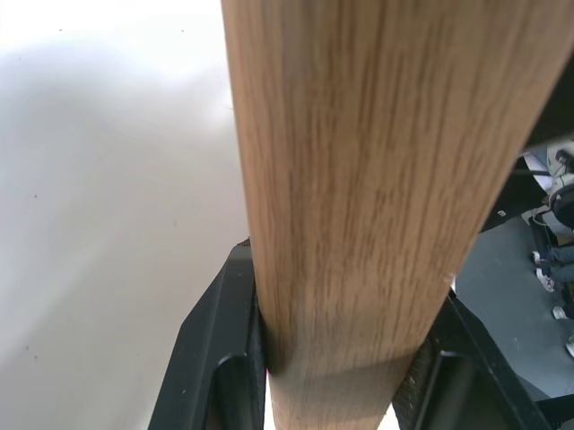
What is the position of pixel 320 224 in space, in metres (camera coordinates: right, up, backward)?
(0.005, -0.001, -0.050)

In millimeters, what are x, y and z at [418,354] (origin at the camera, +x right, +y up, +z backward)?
(24, -25, -65)

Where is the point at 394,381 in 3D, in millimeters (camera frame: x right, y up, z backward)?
(21, -33, -70)

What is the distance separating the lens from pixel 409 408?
2.69 inches

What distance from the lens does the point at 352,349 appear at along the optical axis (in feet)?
0.203

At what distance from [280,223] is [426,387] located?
0.041m

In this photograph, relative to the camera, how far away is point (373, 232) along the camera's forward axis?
0.168 feet

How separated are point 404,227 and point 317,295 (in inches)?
0.66

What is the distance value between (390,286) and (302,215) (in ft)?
0.061

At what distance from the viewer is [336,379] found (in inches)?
2.66

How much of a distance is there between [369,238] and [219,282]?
0.034 meters

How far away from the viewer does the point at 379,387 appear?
0.232 feet

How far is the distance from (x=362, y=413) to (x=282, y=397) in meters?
0.019

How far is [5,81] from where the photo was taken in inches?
7.44

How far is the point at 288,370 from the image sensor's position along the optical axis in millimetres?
68

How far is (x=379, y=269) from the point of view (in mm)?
54

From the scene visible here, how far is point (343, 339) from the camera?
0.060 metres

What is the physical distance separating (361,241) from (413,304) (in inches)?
0.62
